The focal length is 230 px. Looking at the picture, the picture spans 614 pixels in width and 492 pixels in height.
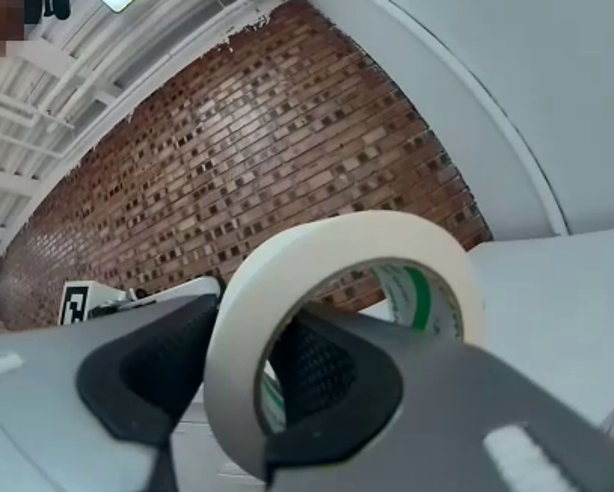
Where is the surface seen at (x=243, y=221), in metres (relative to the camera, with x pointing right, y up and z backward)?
(-0.297, 0.113, -1.058)

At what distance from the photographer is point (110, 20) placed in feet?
2.21

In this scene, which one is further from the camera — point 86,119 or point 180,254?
point 86,119

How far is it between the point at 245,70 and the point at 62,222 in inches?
80.99

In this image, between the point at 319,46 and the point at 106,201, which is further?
the point at 106,201

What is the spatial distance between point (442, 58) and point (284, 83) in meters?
0.77

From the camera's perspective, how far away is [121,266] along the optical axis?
1.19 m

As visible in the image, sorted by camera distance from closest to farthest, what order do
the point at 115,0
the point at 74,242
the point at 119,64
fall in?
the point at 115,0 → the point at 119,64 → the point at 74,242

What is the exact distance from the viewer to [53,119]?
2.765 ft

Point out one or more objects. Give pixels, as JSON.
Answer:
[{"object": "cream-coloured roll", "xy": [227, 365]}]

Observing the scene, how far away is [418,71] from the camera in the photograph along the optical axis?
0.72 meters

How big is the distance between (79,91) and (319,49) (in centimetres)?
169.1

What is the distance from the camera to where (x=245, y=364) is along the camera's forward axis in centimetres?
7.7

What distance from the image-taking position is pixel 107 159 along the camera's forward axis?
1.20 metres

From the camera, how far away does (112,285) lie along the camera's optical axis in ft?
3.98

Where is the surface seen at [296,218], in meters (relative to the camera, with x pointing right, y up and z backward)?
(-0.045, 0.122, -1.023)

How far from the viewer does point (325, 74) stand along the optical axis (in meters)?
0.96

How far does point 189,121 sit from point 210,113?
15.2 cm
